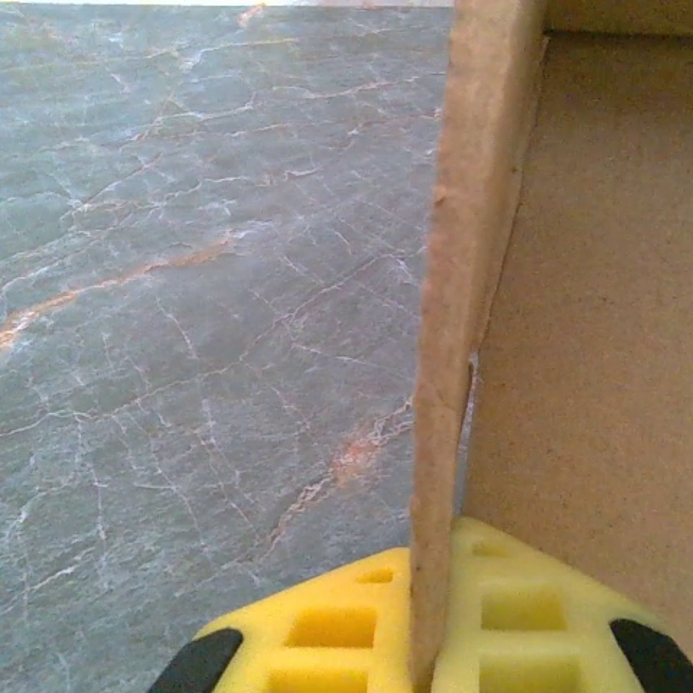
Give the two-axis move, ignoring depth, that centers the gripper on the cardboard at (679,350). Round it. Right by 4 cm, up by 3 cm.
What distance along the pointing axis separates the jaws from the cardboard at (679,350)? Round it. 2 cm.
